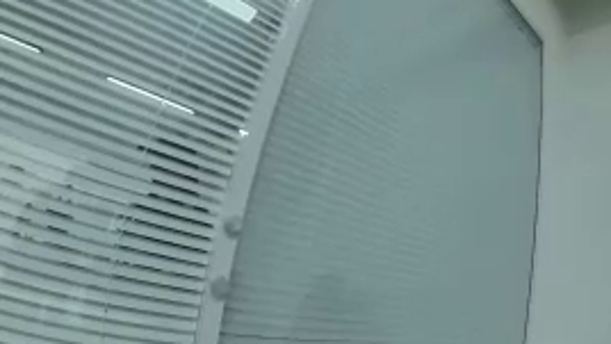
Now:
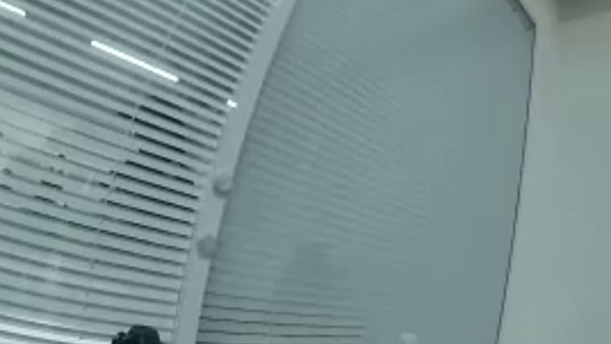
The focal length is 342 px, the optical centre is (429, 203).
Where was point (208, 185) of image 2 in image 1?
[221, 221]
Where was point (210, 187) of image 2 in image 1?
[223, 225]
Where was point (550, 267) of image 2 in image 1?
[571, 285]
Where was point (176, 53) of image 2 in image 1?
[188, 85]
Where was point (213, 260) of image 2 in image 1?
[227, 299]
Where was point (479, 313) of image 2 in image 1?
[501, 335]
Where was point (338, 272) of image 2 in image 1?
[355, 299]
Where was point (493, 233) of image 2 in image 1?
[511, 253]
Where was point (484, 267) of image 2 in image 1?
[504, 288]
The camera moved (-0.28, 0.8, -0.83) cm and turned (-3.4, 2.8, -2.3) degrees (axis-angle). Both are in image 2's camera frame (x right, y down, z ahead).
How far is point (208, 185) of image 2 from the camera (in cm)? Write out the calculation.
Match in image 1: (221, 221)
Lens distortion: too large to triangulate
Depth ≈ 51.4 cm
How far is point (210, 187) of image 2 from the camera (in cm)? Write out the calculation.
Match in image 1: (223, 225)
Lens distortion: too large to triangulate
Depth ≈ 51.6 cm
